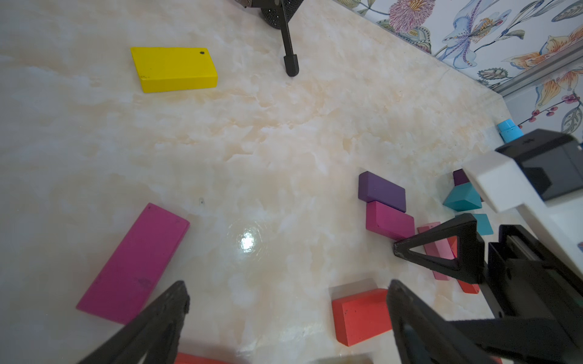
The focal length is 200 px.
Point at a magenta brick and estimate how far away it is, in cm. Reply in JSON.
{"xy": [134, 263], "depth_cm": 12.3}
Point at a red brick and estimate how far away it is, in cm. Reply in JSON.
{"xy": [359, 315], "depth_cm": 17.2}
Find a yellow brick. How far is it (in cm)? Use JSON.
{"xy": [174, 69], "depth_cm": 16.8}
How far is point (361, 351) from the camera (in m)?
0.18
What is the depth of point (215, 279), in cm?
14.9
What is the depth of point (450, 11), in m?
0.42
